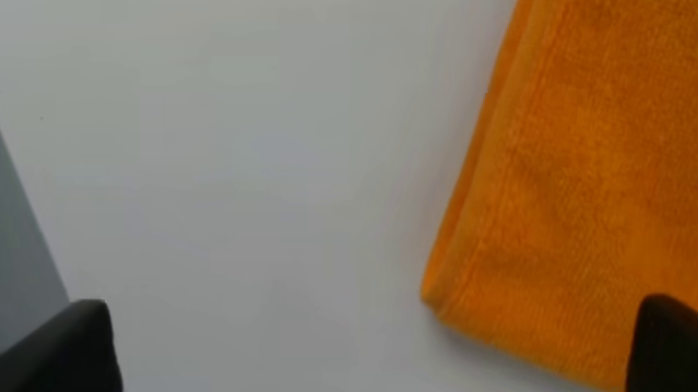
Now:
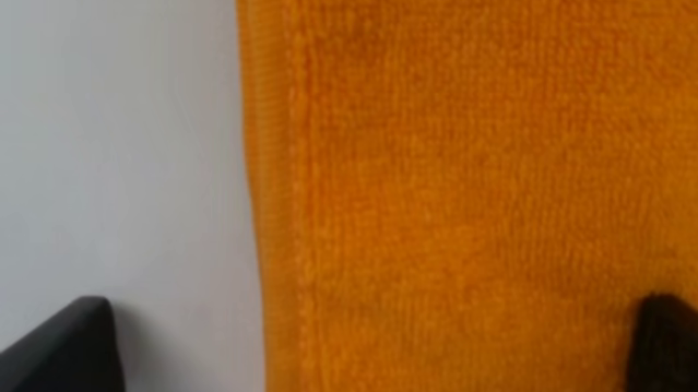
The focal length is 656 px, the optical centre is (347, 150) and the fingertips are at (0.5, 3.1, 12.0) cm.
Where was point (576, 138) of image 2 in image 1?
out of view
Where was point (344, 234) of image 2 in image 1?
[545, 124]
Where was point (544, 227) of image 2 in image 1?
[671, 170]
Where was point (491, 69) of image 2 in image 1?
[672, 56]
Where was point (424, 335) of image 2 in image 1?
[568, 208]
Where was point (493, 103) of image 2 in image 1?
[666, 77]
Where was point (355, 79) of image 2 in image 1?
[586, 34]
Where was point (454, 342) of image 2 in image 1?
[585, 220]
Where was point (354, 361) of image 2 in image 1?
[520, 207]
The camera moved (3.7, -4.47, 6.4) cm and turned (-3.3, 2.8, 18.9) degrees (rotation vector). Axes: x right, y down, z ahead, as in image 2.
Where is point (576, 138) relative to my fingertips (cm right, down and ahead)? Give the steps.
In image 1: out of view, so can't triangulate
Estimated depth ≈ 10.7 cm
Right of the camera = (x - centre x) × depth / focal length = (576 - 347) × 10.7 / 656 = 3.7 cm
Down from the camera = (y - centre y) × depth / focal length = (138 - 150) × 10.7 / 656 = -0.2 cm
Offset = (right, down, depth) - fingertips = (3.7, -0.2, 10.7) - (0.5, 3.1, 12.0) = (3.2, -3.3, -1.3) cm
Between the fingers? no
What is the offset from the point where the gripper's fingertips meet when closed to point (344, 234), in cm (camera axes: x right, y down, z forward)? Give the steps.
In image 1: (545, 124)
Lens distortion: small
With the camera's turn undone = (545, 124) rotated by (3.3, -2.8, -18.9) degrees = (487, 30)
Disparity in y = 30 - 234 = -204 px
Pixels from centre = 30 - 150 = -120 px
Depth = (focal length × move down - pixels from centre × move ahead) / disparity = (656 × (-4.47) - (-120) × 6.4) / (-204) = (-2932.32 - (-768)) / (-204) = -2164.32 / (-204) = 10.6 cm
Right of the camera = (x - centre x) × depth / focal length = (344 - 347) × 10.6 / 656 = 0.0 cm
Down from the camera = (y - centre y) × depth / focal length = (234 - 150) × 10.6 / 656 = 1.4 cm
Offset = (right, down, depth) - fingertips = (0.0, 1.4, 10.6) - (0.5, 3.1, 12.0) = (-0.5, -1.7, -1.4) cm
Between the fingers? no
